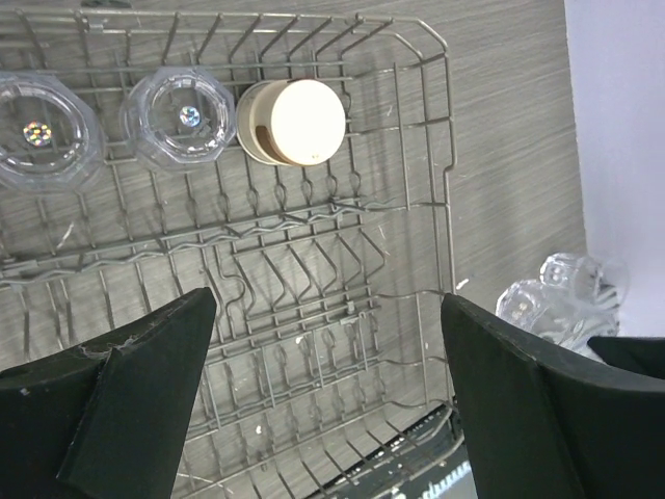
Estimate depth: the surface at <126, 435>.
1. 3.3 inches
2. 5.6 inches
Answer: 1. 3.3 inches
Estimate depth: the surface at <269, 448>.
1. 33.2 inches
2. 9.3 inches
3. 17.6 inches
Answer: 3. 17.6 inches
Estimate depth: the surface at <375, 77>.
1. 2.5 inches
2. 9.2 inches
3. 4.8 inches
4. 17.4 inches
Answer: 4. 17.4 inches
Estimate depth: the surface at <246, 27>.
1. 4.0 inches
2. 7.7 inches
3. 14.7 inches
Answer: 3. 14.7 inches
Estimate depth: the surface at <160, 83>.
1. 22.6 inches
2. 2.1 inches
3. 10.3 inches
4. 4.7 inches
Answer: 3. 10.3 inches
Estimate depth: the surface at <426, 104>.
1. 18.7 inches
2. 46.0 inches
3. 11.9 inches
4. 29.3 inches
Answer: 1. 18.7 inches
